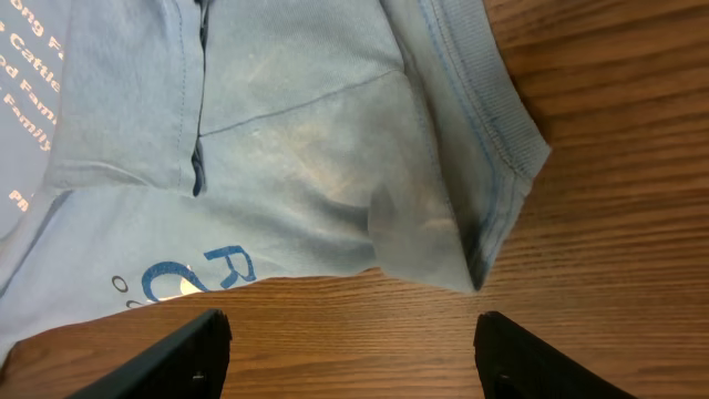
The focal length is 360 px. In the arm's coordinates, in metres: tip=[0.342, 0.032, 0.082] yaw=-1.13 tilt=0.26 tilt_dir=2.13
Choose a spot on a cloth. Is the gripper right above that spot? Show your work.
Cloth: pixel (299, 139)
Where the gripper would land: (395, 202)
Error right in the image ≈ -0.048 m
Error up in the image ≈ 0.024 m
Image right, in the arm's axes = (cos(yaw), sin(yaw)) = (cos(-1.13), sin(-1.13)) = (0.427, -0.904)
Image up, in the arm's axes = (-sin(yaw), cos(yaw)) = (0.904, 0.427)
Move = error right × image right + error up × image up = -0.048 × (0.427, -0.904) + 0.024 × (0.904, 0.427) = (0.001, 0.054) m
Target = tip + move = (0.342, 0.032) + (0.001, 0.054) = (0.343, 0.086) m
Distance to move = √(0.001² + 0.054²) = 0.054 m
Lined up (within 0.02 m)? 0.054 ≥ 0.02, so no
